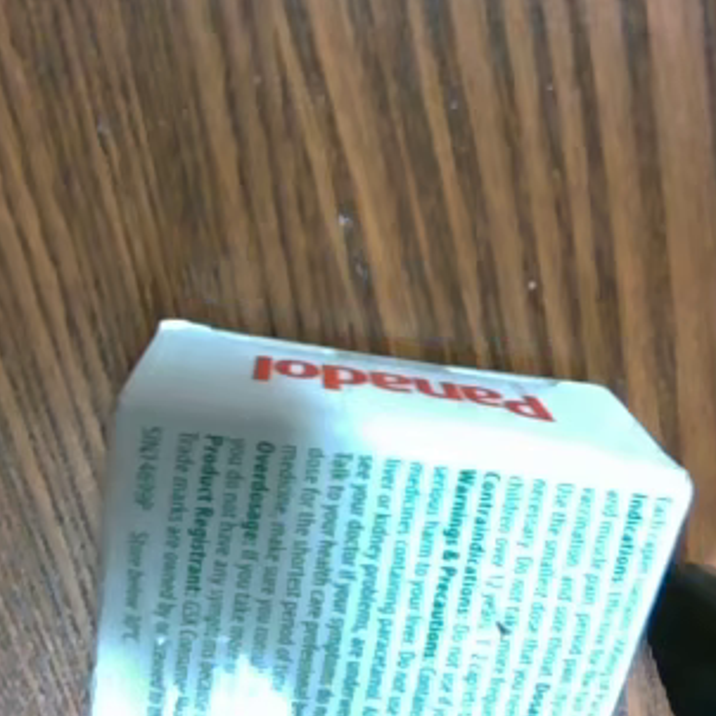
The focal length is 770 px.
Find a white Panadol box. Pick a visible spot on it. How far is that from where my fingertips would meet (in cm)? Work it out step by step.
Where the fingertips would meet: pixel (316, 587), depth ≈ 9.5 cm
White Panadol box: pixel (390, 522), depth ≈ 7.7 cm
Ahead = object depth − fingertip depth = 7.7 − 9.5 = -1.8 cm
Right of the fingertips ≈ 0.7 cm
Down from the fingertips ≈ -1.3 cm
Straight-line distance = √(ahead² + right² + down²) = √((-1.8)² + 0.7² + (-1.3)²) = 2.3 cm
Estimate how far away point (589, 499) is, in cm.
7.7
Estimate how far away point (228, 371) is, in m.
0.079
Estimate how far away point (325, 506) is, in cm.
7.6
